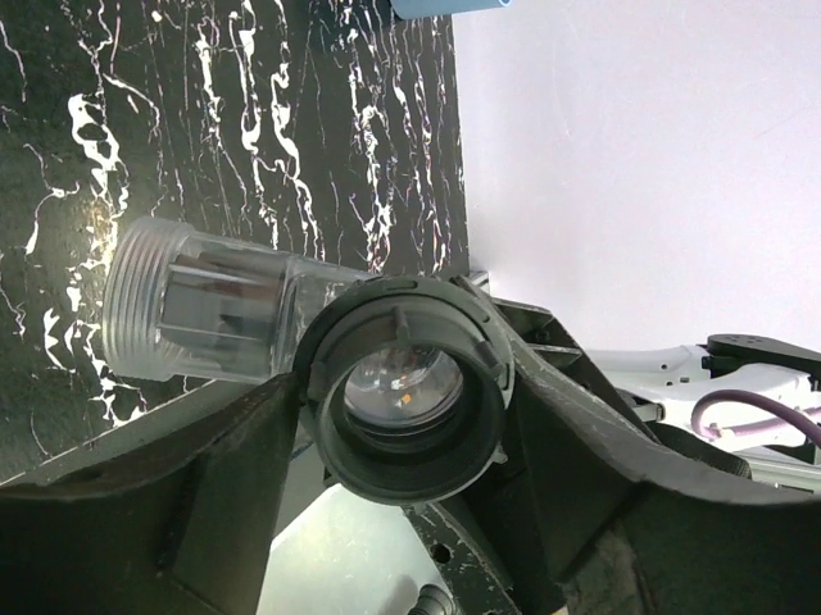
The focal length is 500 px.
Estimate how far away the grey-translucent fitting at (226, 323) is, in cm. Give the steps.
True span ≈ 5.1 cm
Endpoints: (212, 378), (248, 243)
Span in the image = √((248 - 212)² + (378 - 243)²) = 140 px
Depth = focal length · true span / span in the image = 500 · 5.1 / 140 = 18.2 cm
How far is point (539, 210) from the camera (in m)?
0.802
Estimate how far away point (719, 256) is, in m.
0.706
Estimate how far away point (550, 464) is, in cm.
10.9
